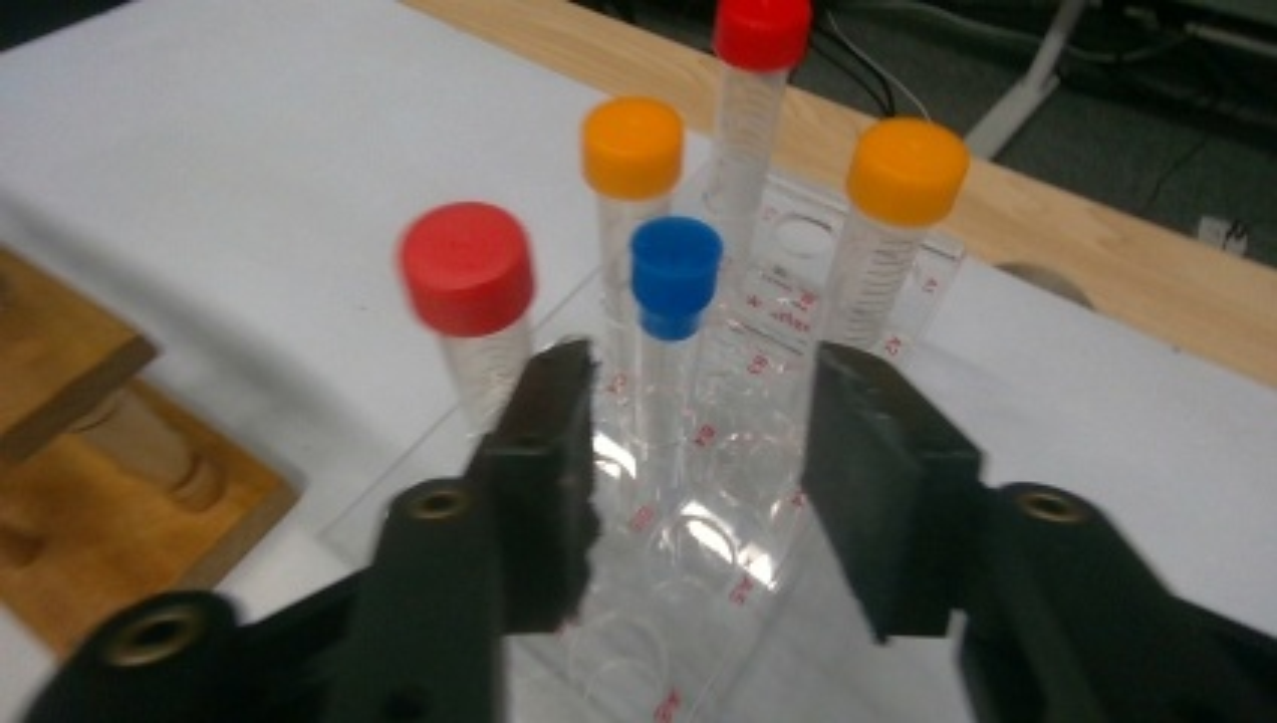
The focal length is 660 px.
### Cropping away the half of the image without the part of the two-tier wooden test-tube rack seen at (140, 504), which half would be kept, left or right?
left

### What sign is the two-tier wooden test-tube rack seen at (140, 504)'s horizontal offset from centre if leftward counts as positive, negative or positive?
positive

